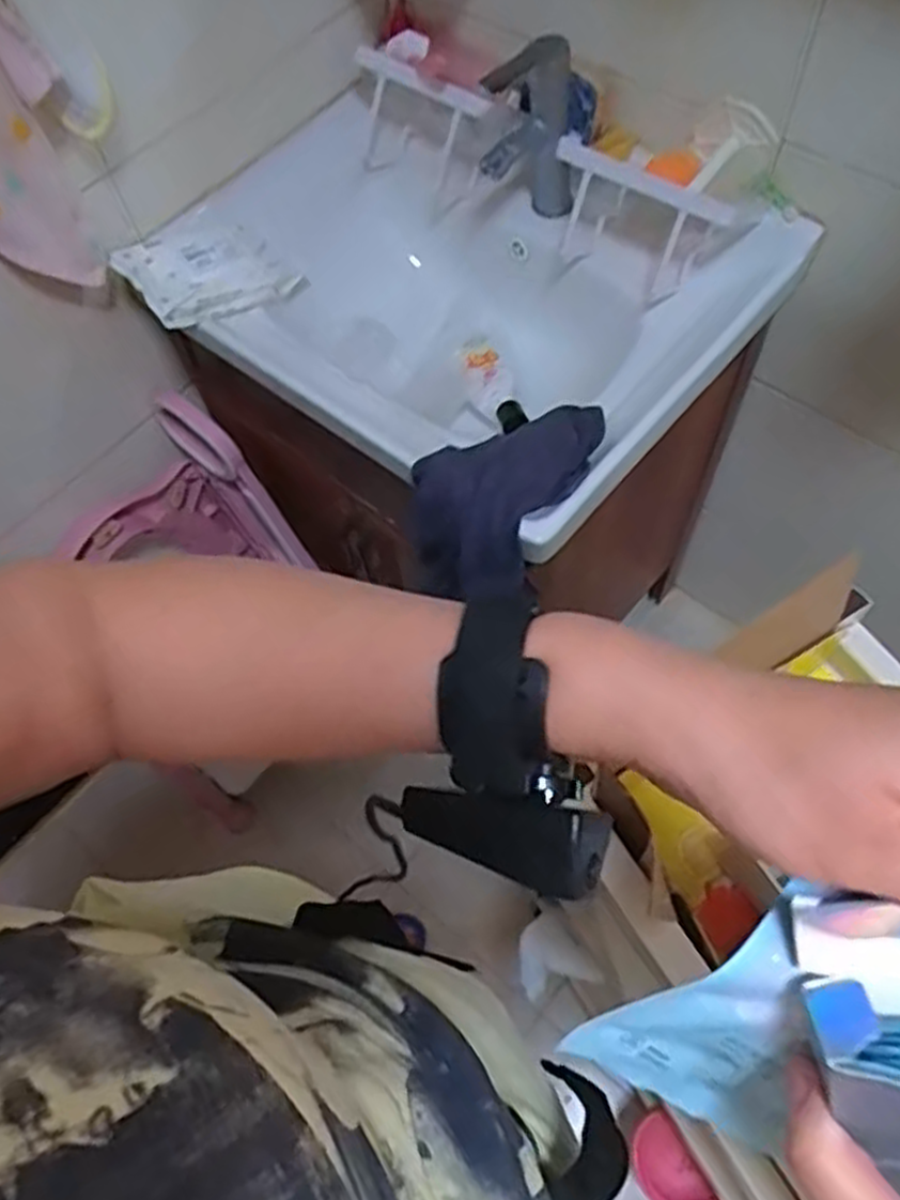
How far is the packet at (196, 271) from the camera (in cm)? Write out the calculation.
Edge pixels: (110, 258), (305, 283)
True span ≈ 20.9 cm
Span in pixels = √((305 − 110)² + (283 − 258)²) = 197 px
Focal length ≈ 830 px
Distance from the camera = focal length × true span ÷ span in pixels = 830 × 20.9 ÷ 197 = 88.1 cm
